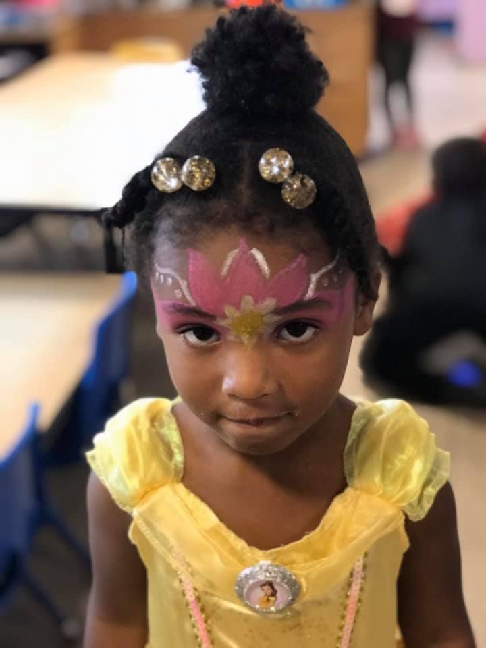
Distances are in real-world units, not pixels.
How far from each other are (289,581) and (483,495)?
27cm

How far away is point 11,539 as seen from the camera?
1.30 metres

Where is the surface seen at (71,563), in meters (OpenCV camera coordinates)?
(-0.37, 0.51, 1.71)

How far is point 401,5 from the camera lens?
11.1 ft

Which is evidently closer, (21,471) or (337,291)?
(337,291)

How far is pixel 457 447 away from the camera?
0.76 meters

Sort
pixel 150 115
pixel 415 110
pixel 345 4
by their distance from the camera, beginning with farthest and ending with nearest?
pixel 415 110 → pixel 345 4 → pixel 150 115

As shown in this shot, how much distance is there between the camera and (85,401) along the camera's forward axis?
5.03ft

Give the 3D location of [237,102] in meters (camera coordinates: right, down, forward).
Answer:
(0.00, -0.14, 0.50)

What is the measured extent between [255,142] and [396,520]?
1.01ft

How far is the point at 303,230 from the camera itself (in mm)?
509

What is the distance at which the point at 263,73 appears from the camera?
482mm

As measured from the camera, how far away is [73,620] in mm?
1562

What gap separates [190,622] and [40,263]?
70.4 inches

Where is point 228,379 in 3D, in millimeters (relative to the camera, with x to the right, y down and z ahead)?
(-9, 35, 513)

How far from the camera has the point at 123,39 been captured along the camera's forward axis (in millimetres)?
3805

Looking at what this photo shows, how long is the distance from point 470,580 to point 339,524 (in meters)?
0.24

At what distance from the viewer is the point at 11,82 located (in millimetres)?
2443

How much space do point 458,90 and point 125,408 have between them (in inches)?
136

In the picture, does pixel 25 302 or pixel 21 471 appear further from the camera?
pixel 25 302

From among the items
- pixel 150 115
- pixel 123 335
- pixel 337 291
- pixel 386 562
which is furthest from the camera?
pixel 123 335

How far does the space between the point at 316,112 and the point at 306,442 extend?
0.25 metres

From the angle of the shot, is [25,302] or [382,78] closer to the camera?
[25,302]
